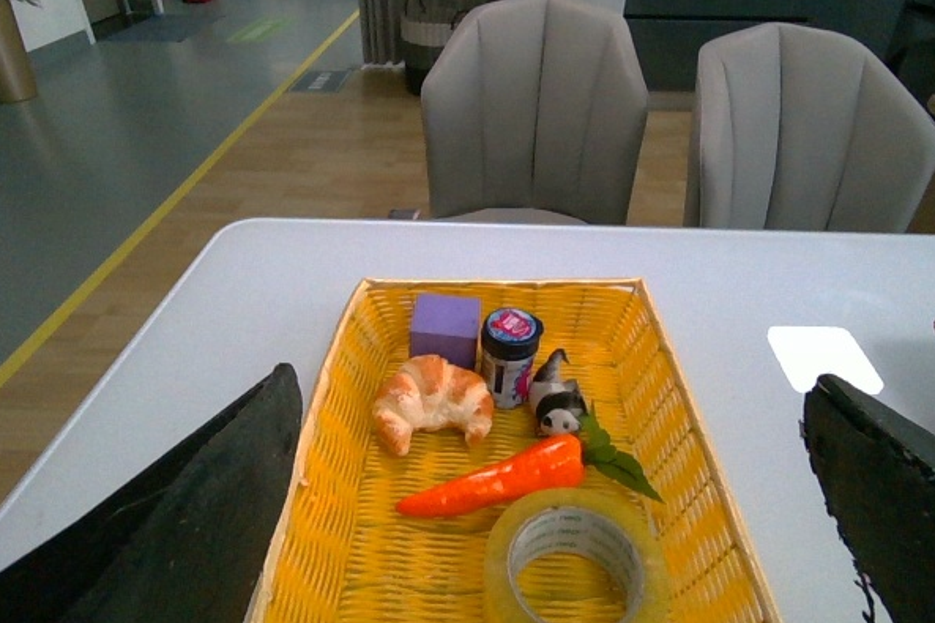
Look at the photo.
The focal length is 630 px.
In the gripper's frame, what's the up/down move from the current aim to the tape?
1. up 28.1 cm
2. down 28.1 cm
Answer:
2.
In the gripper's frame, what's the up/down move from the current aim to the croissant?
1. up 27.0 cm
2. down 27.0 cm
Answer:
2.
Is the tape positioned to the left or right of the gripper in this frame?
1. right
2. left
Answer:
1.
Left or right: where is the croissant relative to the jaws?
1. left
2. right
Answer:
1.
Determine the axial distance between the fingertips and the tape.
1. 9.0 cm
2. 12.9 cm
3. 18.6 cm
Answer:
3.
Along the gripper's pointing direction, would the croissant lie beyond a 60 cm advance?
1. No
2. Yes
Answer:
1.
